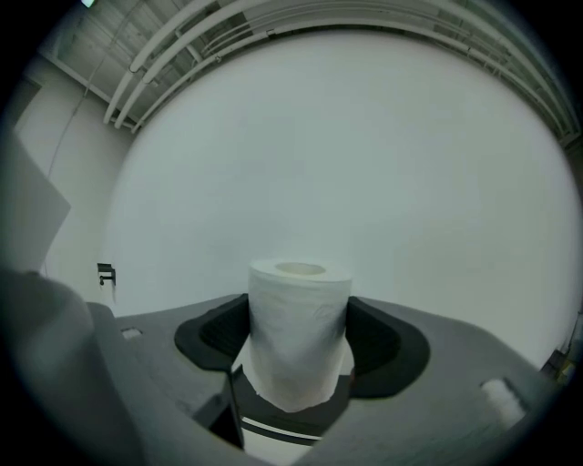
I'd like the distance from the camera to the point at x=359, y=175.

18.0 centimetres

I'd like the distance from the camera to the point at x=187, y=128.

28.6 centimetres

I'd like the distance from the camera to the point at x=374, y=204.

16.8 centimetres

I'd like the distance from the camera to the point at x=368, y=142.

18.4 centimetres

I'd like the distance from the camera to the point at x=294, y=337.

8.1 centimetres

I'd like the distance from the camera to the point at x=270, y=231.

19.7 centimetres

